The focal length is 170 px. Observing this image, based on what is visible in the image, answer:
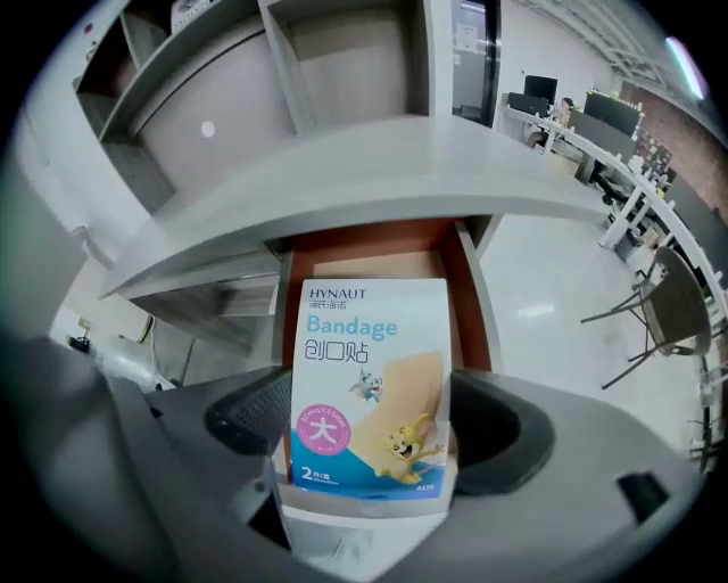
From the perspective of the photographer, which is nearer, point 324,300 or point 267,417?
point 267,417

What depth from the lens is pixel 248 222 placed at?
88mm

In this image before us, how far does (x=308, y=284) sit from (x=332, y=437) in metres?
0.085

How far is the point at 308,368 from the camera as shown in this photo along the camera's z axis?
8.3cm

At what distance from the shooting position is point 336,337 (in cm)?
8.9

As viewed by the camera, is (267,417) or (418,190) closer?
(267,417)

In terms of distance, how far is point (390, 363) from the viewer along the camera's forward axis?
0.269 ft

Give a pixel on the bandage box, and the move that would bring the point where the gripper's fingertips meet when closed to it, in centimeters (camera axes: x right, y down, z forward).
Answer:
(370,366), offset (0.8, -1.3, -2.4)

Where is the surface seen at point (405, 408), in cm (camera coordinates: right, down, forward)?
(1.8, 5.9, 7.3)

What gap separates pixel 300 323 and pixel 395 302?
5.5cm

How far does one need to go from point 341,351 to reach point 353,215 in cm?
7.4

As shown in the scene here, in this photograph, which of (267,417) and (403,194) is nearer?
(267,417)

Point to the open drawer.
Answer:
[381, 245]

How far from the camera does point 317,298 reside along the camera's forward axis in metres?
0.096

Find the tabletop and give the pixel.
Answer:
[375,172]

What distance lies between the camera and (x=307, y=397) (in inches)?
3.06

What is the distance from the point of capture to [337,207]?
0.279 feet

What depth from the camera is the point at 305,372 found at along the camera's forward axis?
0.270ft

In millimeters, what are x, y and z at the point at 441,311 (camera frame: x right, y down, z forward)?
(41, 13, 90)

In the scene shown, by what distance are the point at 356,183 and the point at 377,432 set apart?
134 mm
